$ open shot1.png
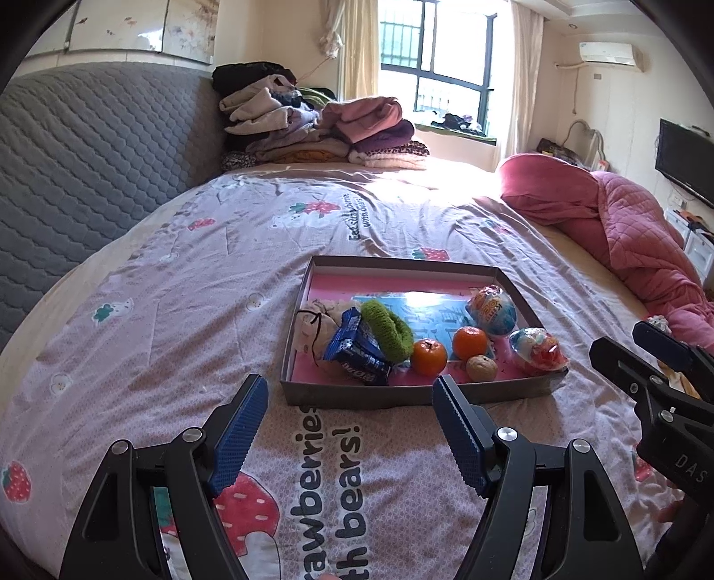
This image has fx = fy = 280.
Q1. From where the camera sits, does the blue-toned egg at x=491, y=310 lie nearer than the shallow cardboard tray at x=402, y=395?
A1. no

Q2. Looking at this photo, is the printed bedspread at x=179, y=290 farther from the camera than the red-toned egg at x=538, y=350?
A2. yes

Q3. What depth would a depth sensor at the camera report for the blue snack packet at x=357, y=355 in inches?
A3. 9.2 inches

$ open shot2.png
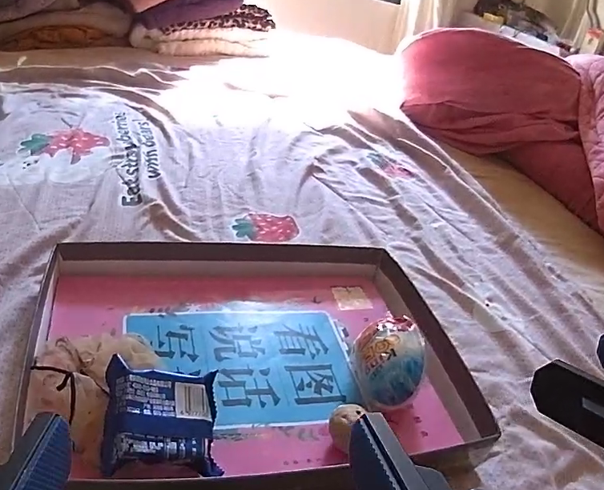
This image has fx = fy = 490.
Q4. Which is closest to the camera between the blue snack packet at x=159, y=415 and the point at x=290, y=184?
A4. the blue snack packet at x=159, y=415

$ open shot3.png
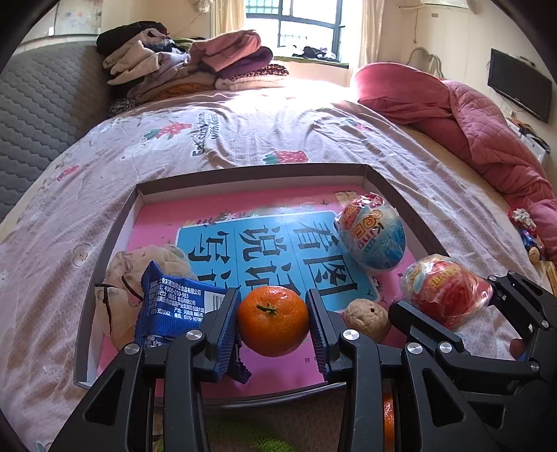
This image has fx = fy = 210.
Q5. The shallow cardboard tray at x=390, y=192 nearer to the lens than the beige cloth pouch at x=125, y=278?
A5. no

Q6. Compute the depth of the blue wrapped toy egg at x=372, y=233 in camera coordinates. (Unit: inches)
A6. 5.8 inches

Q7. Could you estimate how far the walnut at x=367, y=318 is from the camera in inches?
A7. 4.6 inches

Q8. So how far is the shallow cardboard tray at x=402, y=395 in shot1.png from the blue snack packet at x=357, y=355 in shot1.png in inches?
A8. 2.1 inches

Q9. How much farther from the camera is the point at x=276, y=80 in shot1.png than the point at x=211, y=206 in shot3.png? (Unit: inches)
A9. 29.3 inches

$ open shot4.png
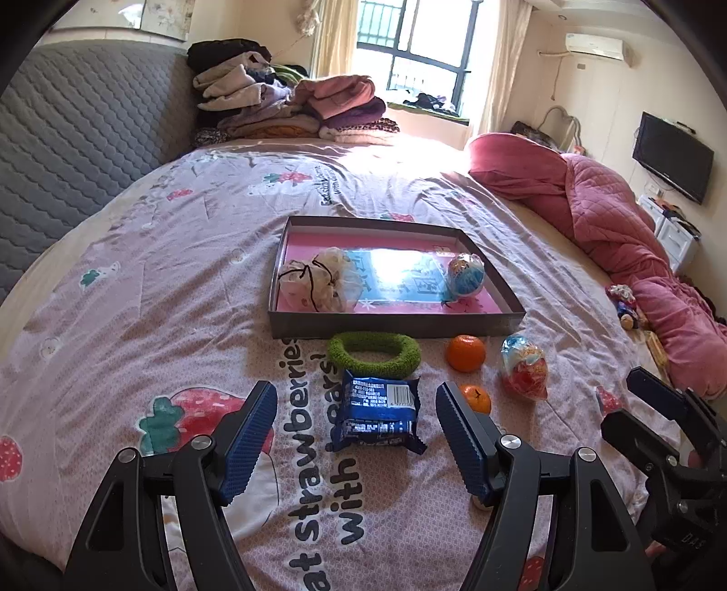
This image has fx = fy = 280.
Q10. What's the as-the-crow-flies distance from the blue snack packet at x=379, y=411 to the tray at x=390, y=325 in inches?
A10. 4.1 inches

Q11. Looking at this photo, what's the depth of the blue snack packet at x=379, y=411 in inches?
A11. 7.9 inches

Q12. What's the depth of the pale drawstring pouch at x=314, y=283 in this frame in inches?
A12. 11.1 inches

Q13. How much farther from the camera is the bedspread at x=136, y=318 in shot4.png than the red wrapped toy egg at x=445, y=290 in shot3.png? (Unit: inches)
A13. 6.0 inches

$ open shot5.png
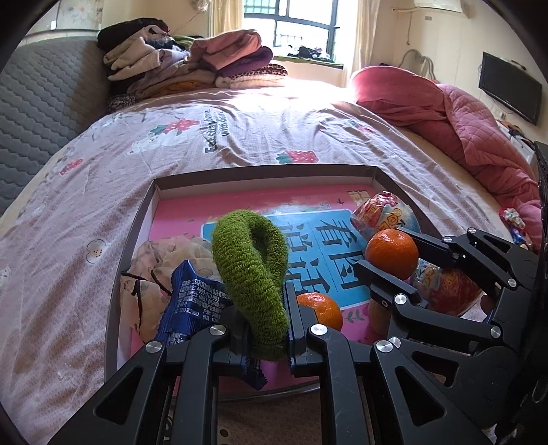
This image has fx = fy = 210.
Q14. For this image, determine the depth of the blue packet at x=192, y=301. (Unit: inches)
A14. 4.0 inches

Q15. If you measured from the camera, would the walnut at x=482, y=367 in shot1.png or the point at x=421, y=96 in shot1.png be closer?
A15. the walnut at x=482, y=367 in shot1.png

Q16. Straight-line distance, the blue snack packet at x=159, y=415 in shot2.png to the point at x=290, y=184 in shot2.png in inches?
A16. 15.9 inches

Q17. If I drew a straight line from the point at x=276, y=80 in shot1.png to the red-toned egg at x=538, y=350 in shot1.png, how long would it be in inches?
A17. 58.4 inches

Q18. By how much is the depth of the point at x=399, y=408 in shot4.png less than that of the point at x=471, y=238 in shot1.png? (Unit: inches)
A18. 13.7 inches

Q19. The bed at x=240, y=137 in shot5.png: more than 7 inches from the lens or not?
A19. yes

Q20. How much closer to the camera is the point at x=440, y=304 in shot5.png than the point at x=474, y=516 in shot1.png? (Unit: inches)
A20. 1.7 inches

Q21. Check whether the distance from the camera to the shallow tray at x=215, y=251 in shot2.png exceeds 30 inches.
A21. no

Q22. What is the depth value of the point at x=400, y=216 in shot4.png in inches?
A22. 21.3 inches

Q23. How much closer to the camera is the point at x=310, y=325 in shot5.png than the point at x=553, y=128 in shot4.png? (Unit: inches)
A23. 85.0 inches

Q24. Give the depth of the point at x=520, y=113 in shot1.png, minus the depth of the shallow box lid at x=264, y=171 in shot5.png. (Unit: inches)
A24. 66.6 inches

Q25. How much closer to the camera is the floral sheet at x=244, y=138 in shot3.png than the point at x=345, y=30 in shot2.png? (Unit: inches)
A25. 99.2 inches

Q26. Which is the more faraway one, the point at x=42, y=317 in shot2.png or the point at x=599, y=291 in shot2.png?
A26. the point at x=599, y=291 in shot2.png

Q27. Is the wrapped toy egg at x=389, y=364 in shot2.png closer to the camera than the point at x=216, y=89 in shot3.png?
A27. yes

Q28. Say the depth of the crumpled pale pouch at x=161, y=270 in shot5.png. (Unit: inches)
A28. 4.8 inches

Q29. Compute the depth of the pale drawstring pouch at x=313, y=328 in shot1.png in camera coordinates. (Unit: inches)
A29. 10.5 inches

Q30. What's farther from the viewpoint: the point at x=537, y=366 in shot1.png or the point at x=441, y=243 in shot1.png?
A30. the point at x=441, y=243 in shot1.png

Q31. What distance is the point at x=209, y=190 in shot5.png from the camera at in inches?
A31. 9.5 inches

